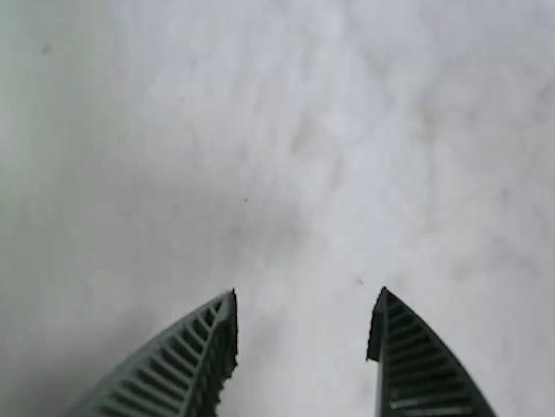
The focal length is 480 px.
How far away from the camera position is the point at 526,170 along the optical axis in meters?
0.143

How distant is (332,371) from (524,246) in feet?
0.223

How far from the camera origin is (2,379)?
0.154 meters

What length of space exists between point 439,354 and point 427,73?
81mm

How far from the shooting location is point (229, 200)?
147 millimetres

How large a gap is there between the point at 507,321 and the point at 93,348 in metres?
0.128

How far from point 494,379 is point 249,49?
0.124 meters

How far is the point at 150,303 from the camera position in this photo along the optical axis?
0.491 feet

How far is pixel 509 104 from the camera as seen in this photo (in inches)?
5.58

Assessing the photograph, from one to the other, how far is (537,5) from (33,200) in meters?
0.162

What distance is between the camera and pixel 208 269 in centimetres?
14.8

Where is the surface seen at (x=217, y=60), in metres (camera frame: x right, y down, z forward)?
(-0.018, -0.045, 0.145)

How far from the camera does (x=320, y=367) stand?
0.489 feet

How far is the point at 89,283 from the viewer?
15.0 centimetres

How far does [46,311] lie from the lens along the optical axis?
15.2 centimetres

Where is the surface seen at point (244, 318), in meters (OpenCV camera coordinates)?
(-0.010, 0.034, 0.149)

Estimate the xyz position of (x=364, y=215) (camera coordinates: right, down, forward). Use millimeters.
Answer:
(26, 2, 145)

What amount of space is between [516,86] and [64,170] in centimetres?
13.8
